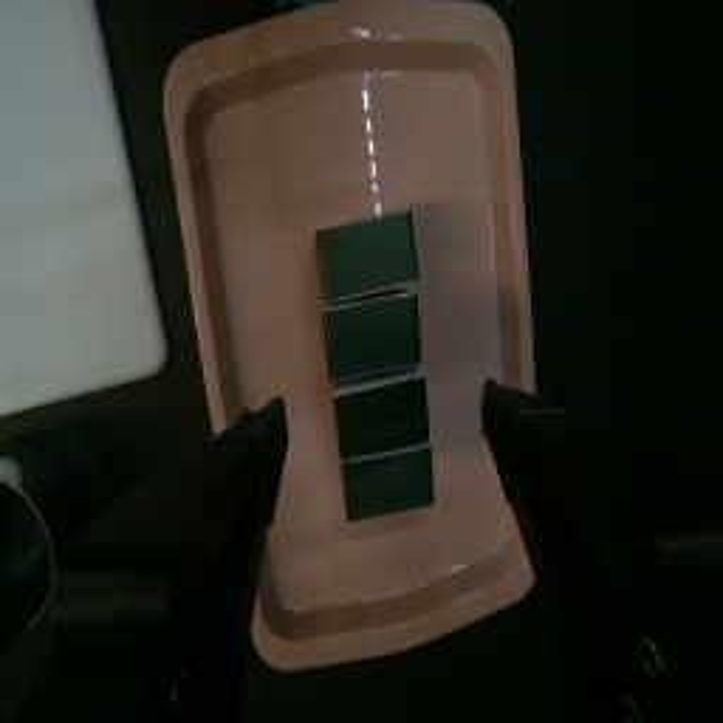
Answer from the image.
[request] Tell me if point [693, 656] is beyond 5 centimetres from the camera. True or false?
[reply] true
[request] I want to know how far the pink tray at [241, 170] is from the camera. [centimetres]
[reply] 21 centimetres
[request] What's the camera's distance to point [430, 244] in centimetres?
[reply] 23 centimetres
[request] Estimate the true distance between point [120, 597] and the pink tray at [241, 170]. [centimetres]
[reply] 17 centimetres
